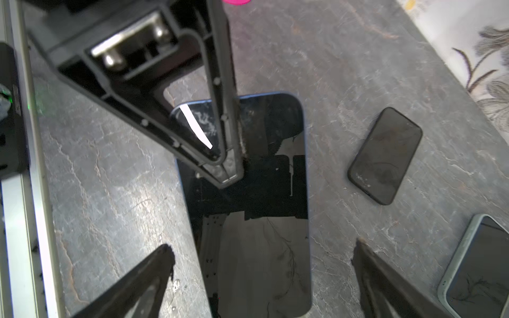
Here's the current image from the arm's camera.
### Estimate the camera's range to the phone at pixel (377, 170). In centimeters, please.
approximately 27.6 centimeters

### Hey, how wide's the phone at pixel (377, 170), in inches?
approximately 3.0 inches

